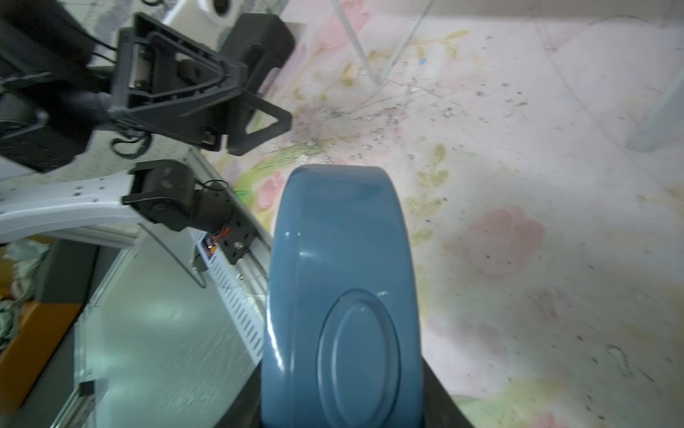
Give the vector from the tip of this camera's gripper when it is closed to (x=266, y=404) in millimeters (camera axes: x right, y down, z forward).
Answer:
(-18, -7, -38)

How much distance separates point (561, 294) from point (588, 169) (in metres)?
0.105

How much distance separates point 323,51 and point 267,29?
12.2cm

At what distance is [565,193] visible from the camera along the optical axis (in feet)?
0.697

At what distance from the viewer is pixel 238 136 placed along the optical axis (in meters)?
0.255

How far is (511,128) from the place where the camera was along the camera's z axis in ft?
0.823

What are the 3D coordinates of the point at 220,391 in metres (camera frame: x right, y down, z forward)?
(-0.170, 0.243, 0.343)

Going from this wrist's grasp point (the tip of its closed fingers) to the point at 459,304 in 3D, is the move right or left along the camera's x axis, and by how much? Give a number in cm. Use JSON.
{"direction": "right", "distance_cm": 11.5}

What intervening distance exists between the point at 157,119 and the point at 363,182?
0.585 feet

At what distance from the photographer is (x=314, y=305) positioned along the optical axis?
6.2cm

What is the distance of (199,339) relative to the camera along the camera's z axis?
0.396 meters

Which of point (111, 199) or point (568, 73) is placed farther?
point (111, 199)

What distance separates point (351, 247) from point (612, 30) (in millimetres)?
350

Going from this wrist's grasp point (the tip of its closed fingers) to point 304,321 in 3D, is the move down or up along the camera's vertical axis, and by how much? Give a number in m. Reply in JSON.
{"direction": "up", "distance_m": 0.024}

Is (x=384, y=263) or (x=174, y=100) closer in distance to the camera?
(x=384, y=263)

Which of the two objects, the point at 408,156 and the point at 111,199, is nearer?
the point at 408,156

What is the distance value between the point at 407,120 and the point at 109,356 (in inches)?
29.73

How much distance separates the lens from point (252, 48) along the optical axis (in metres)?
0.491

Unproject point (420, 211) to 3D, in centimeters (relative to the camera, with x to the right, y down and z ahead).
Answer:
(9.4, 0.2, 27.5)

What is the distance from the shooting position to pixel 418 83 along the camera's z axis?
327 mm

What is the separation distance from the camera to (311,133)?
0.410 meters

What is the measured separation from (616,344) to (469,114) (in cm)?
22.6

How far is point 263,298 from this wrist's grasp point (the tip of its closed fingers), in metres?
0.289

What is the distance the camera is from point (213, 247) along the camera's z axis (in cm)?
44.6

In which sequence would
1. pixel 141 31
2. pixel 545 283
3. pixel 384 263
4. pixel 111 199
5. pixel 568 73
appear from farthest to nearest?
pixel 111 199
pixel 568 73
pixel 545 283
pixel 141 31
pixel 384 263

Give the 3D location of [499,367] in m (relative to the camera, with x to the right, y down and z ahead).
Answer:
(0.136, 0.125, 0.202)

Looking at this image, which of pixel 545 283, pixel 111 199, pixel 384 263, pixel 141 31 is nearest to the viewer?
pixel 384 263
